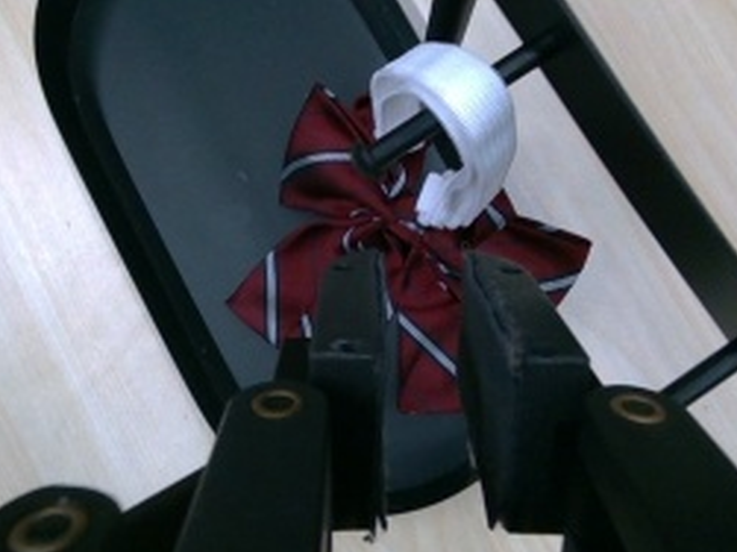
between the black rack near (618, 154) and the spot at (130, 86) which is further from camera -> the spot at (130, 86)
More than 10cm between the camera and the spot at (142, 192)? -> yes
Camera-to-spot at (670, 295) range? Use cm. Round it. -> about 30cm
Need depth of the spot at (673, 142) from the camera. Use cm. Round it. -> about 30cm
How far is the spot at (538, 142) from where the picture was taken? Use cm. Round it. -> about 30cm
